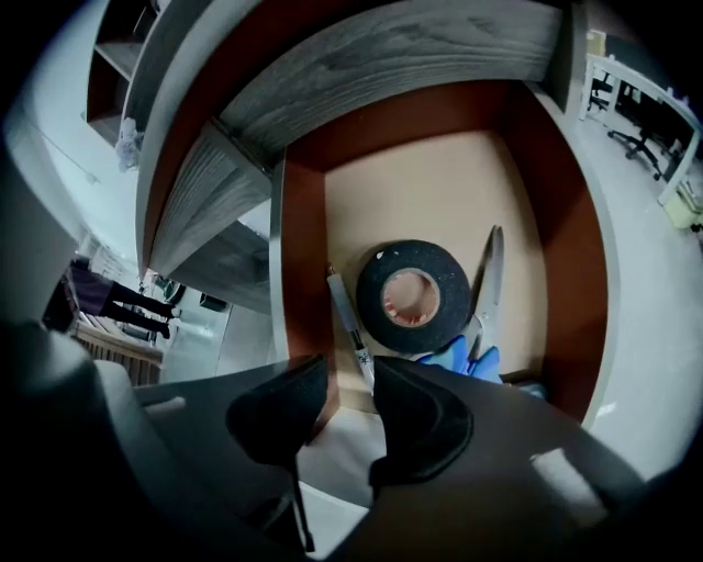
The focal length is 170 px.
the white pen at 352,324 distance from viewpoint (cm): 12.2
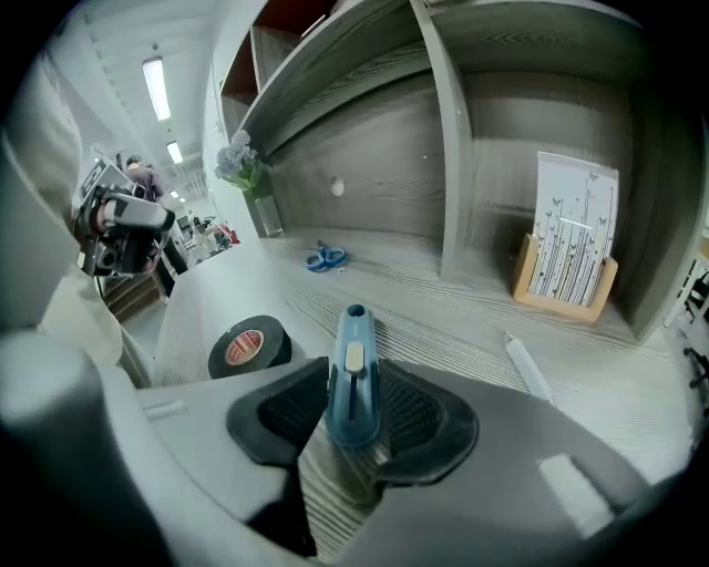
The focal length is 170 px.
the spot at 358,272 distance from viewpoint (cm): 22.4
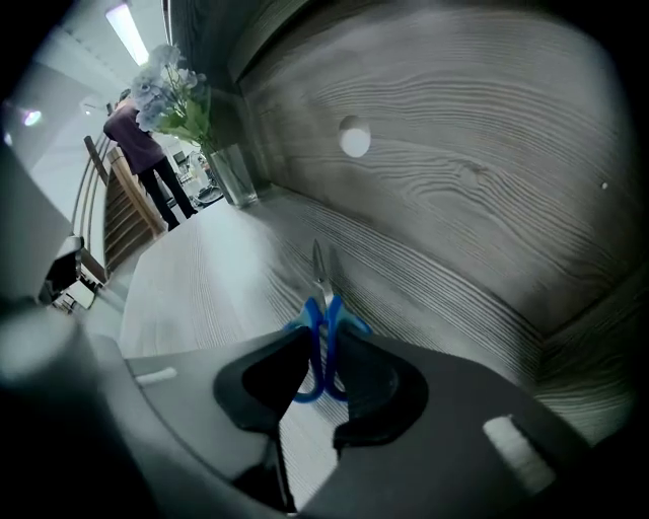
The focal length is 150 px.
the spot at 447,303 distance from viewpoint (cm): 12.0
